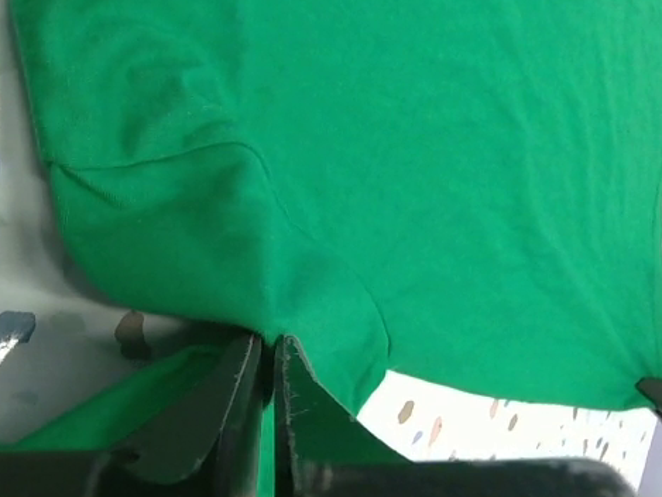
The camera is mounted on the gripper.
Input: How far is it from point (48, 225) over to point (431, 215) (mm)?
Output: Straight line: 193 millimetres.
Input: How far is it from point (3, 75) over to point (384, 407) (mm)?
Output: Straight line: 234 millimetres.
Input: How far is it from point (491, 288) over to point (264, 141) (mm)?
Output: Straight line: 202 millimetres.
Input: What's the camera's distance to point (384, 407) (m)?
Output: Close to 0.297 metres.
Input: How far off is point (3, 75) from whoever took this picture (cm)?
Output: It's 14.5 centimetres away.
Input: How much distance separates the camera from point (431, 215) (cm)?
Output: Point (431, 215) sits about 29.5 centimetres away.
